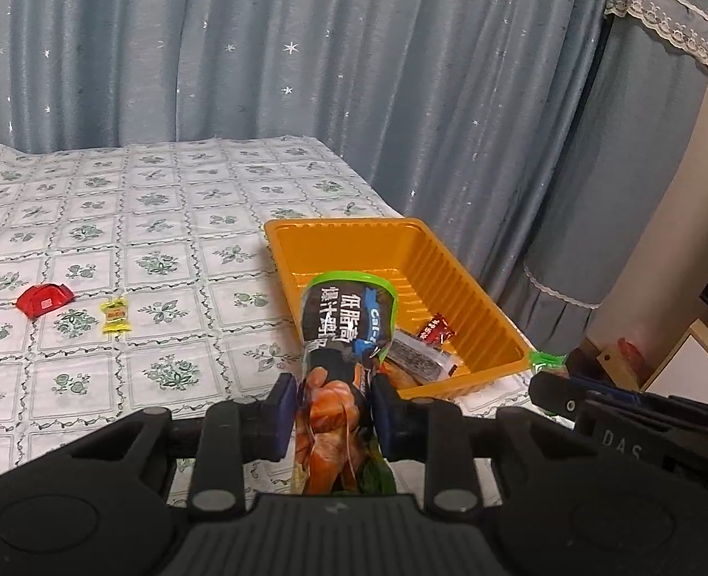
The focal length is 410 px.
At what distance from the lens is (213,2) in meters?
0.658

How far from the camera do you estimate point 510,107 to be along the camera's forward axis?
1.200 metres

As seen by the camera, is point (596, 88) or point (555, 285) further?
point (555, 285)

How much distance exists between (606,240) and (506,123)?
0.513 metres

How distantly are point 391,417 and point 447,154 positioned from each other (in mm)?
1275

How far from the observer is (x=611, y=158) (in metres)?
1.039

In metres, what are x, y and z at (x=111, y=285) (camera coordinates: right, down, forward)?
(-0.280, -0.002, 0.421)

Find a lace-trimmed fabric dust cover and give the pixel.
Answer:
(639, 126)

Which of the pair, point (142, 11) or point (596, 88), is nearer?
point (142, 11)

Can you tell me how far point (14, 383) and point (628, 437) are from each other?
45.1 centimetres

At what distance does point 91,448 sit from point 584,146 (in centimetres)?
140.4

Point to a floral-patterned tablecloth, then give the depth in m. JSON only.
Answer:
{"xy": [125, 209], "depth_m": 0.544}

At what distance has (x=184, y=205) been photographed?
58.5 centimetres

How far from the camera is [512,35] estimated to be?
1056 millimetres

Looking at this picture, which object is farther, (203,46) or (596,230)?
(596,230)

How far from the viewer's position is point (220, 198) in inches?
24.38

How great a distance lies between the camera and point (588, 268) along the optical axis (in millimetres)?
1264

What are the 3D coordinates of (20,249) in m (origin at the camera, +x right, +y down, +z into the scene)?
(-0.443, -0.050, 0.416)

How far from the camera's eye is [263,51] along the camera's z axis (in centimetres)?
79.6
